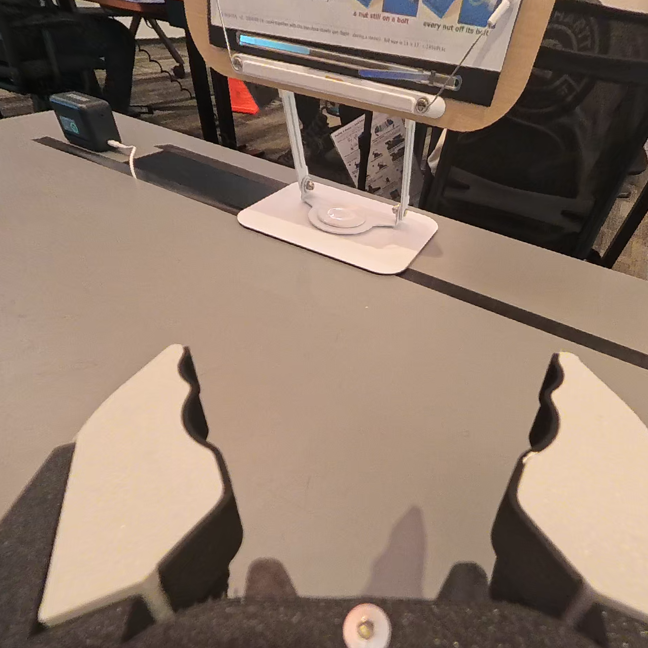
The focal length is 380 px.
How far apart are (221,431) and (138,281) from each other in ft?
0.672

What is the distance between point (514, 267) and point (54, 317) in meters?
0.473

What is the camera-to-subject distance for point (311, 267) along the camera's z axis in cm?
43.5

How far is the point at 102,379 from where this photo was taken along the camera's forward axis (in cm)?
30.7

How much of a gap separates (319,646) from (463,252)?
485 mm

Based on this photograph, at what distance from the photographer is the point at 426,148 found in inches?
88.78

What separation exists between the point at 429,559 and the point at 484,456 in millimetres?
85

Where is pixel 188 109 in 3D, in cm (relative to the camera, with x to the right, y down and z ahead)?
(-109.5, -176.3, 362.5)

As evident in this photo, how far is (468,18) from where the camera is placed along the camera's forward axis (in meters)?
0.319

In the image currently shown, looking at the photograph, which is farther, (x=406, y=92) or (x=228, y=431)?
(x=406, y=92)

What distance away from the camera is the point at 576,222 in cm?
101.9

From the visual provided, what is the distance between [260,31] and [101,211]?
272 mm

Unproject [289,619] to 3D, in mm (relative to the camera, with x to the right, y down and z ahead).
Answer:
(-4, 39, 47)

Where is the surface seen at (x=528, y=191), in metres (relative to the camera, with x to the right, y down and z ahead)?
(0.566, -0.356, 1.035)

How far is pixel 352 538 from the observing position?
8.40 inches

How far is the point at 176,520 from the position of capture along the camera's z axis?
66 mm

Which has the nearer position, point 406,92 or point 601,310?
point 406,92

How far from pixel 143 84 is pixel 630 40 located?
4414 millimetres

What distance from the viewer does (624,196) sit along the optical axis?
2660 millimetres

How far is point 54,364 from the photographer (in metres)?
0.320

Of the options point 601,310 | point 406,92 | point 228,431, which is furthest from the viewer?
point 601,310

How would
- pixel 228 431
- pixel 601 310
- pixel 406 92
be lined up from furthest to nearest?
pixel 601 310, pixel 406 92, pixel 228 431
